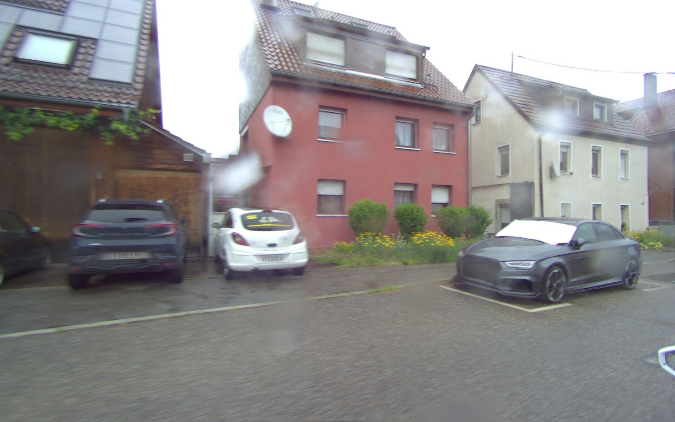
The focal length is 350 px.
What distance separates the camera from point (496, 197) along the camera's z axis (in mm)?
17474

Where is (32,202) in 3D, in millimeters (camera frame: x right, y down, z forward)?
(-7722, -274, 8702)

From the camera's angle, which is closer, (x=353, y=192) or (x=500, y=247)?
(x=500, y=247)

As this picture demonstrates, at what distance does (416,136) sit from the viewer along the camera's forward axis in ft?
43.4

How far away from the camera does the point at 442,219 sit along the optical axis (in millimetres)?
12162

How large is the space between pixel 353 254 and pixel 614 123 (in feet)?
63.1

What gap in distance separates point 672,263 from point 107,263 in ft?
48.4

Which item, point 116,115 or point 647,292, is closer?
point 647,292

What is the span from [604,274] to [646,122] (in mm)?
25129

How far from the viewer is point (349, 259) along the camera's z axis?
8711 millimetres

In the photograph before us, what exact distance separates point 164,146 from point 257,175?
11.0ft

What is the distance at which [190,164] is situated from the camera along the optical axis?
10072 mm

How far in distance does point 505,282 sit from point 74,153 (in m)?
10.6

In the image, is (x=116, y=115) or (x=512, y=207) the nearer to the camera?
(x=116, y=115)

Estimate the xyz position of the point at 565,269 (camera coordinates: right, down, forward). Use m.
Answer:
(4.09, 0.98, 6.28)

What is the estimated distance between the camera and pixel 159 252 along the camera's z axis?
6.05 meters

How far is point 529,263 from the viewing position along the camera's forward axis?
5.84 m

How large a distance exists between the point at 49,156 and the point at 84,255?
5106 mm

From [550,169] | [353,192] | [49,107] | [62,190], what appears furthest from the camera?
[550,169]

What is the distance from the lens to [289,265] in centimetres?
710

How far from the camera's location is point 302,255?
737cm

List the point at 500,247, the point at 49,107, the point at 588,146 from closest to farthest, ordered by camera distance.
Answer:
the point at 500,247 → the point at 49,107 → the point at 588,146

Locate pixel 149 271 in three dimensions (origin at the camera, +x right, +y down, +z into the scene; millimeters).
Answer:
(-3270, 957, 5939)
